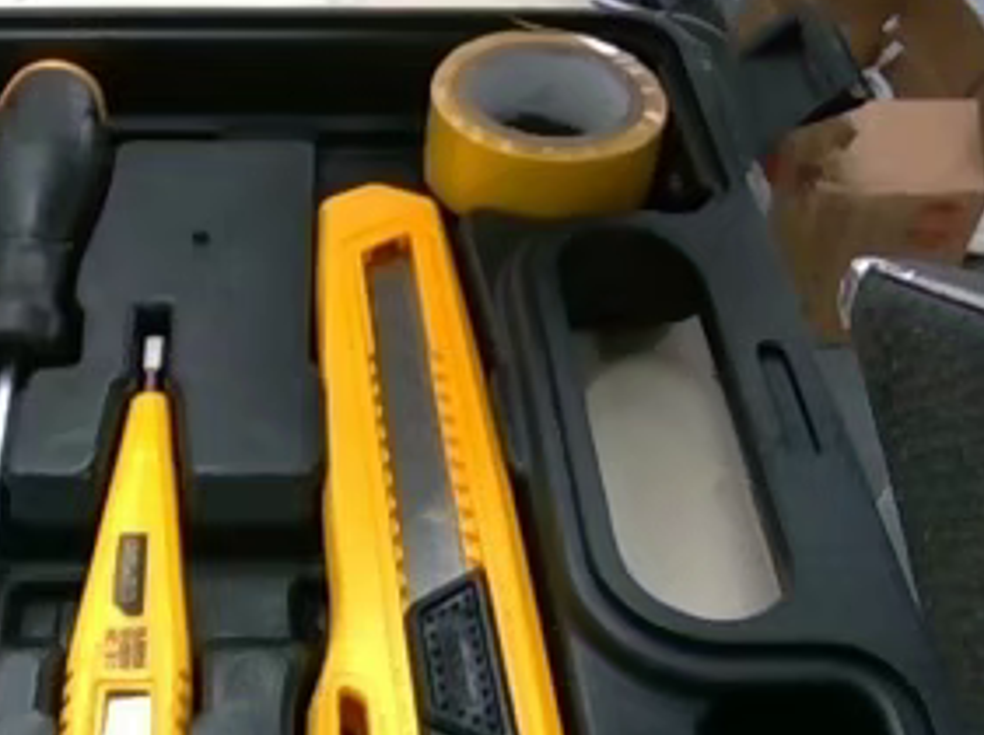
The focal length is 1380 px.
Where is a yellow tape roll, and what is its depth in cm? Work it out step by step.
Position in the image: (544, 117)
Endpoints: (432, 124), (663, 124)
Size in pixels = 663 - 432 = 231 px
True size ~ 4.3 cm
Distance = focal length * true size / size in pixels = 1380 * 4.3 / 231 = 25.7 cm
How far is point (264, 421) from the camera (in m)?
0.23
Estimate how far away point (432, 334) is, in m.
0.24
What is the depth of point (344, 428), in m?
0.22
